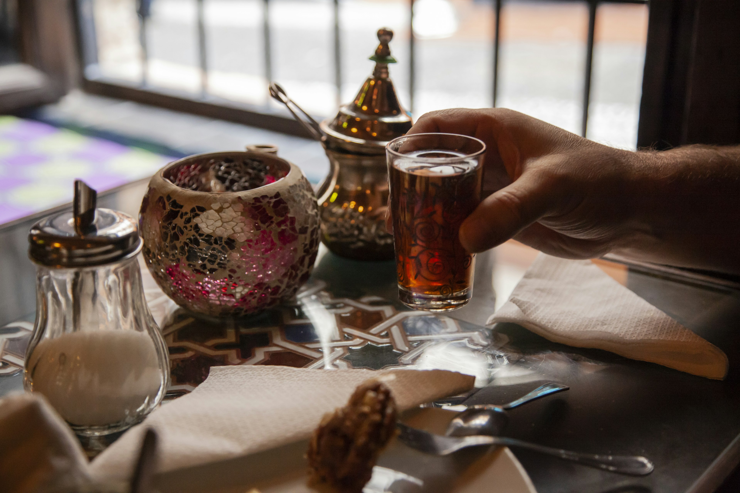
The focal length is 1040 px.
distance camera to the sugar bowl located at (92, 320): 52 cm
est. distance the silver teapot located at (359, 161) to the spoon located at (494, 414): 25 cm
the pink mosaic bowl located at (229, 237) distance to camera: 60 cm
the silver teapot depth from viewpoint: 71 cm
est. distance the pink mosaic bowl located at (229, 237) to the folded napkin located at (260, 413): 13 cm
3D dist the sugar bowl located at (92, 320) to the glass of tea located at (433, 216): 19 cm
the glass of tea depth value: 57 cm
